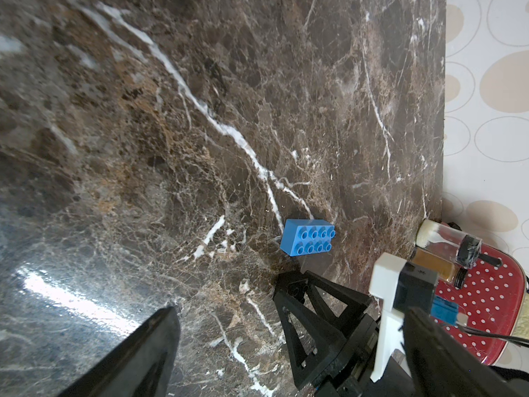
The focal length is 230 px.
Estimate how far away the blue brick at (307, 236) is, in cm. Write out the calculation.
True size ~ 3.4 cm
Edges: (307, 219), (307, 253)
Size in the image = 253 - 219 = 34 px
Distance from the camera = focal length * true size / size in the image = 230 * 3.4 / 34 = 23.0 cm
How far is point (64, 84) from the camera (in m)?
0.121
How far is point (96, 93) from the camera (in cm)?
13.0
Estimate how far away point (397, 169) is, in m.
0.397
